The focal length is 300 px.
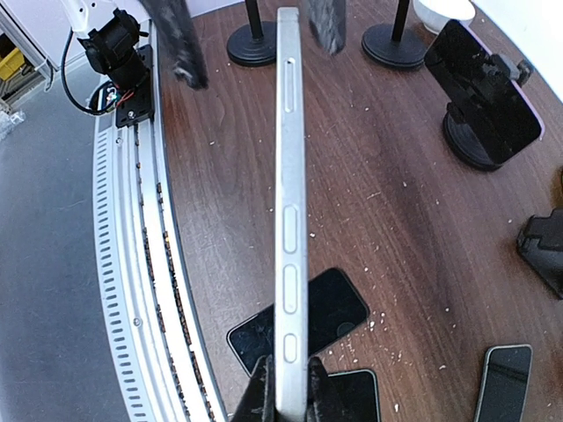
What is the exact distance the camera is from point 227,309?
320 mm

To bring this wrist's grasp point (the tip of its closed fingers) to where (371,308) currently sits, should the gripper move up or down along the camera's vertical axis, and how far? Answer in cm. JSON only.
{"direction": "down", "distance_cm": 5.4}

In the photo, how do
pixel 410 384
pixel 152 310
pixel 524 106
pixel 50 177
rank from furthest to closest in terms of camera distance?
pixel 50 177
pixel 152 310
pixel 410 384
pixel 524 106

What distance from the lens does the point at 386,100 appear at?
0.395 meters

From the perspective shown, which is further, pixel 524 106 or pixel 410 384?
pixel 410 384

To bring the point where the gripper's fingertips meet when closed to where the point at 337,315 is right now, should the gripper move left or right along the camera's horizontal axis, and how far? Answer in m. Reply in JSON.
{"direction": "right", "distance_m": 0.053}

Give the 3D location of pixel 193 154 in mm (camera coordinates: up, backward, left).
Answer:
(75, -393, 126)

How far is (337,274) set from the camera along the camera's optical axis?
1.033 ft

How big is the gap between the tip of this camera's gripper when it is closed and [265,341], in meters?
0.222

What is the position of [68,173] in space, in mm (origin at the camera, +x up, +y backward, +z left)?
(59, -406, 364)

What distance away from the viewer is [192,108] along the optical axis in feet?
1.384

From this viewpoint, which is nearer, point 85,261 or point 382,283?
point 382,283

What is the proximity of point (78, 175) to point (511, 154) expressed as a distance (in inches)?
22.62

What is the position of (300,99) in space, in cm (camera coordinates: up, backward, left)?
(3.0, -7.8, -0.4)

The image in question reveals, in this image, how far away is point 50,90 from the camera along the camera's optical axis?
1.628 ft

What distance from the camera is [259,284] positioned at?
0.326 m

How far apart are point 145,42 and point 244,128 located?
13.53 inches

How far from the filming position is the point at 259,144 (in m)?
0.387

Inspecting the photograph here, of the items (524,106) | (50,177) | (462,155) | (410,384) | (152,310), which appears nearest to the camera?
(524,106)

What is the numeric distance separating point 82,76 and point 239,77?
1.237 feet

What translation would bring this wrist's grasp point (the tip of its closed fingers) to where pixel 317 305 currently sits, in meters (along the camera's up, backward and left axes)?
(-0.048, -0.213, -0.031)

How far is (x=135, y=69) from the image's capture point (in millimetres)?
412

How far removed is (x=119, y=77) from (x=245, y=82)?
0.699 feet

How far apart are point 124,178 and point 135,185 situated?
1.00 inches

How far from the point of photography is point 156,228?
360mm

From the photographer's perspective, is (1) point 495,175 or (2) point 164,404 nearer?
(2) point 164,404
